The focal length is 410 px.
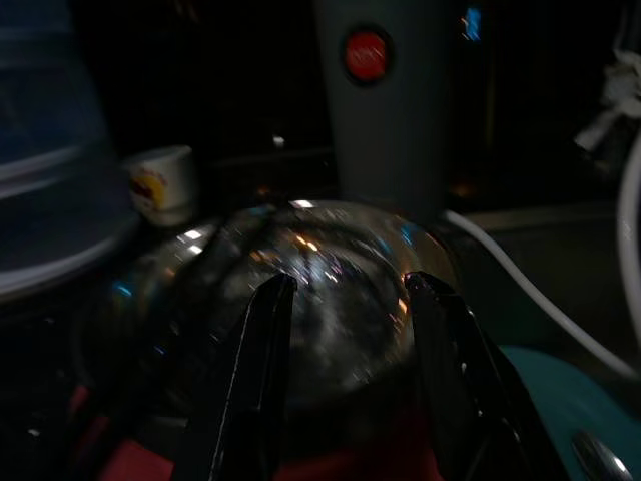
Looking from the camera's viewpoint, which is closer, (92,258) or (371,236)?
(371,236)

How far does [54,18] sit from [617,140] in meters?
0.57

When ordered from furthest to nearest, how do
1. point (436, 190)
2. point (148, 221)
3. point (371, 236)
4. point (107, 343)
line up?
point (148, 221), point (436, 190), point (371, 236), point (107, 343)

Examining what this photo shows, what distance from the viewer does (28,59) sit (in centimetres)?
36.6

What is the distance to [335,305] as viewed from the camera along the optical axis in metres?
0.18

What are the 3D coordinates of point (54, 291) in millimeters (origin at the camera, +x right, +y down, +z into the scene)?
(-255, 52, 391)

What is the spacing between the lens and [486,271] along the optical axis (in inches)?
16.28

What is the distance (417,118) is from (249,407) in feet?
1.03

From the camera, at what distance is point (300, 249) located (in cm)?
21.4

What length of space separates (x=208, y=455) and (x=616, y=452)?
0.44m

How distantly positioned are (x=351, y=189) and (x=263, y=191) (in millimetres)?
170

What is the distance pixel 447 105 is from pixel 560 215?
0.539ft

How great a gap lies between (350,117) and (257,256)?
0.18 meters

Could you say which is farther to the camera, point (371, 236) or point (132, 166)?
point (132, 166)

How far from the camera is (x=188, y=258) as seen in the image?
0.710ft

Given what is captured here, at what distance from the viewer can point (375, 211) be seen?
0.21 meters

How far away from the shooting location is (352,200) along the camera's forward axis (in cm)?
39.5

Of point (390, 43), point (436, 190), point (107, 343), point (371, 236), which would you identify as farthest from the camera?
point (436, 190)

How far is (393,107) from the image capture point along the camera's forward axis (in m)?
0.33

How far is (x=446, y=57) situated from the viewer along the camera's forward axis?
335 mm

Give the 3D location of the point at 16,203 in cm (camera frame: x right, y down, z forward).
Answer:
(-27.1, -2.9, 36.5)

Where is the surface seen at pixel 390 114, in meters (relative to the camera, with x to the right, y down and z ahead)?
(0.056, -0.100, 0.337)
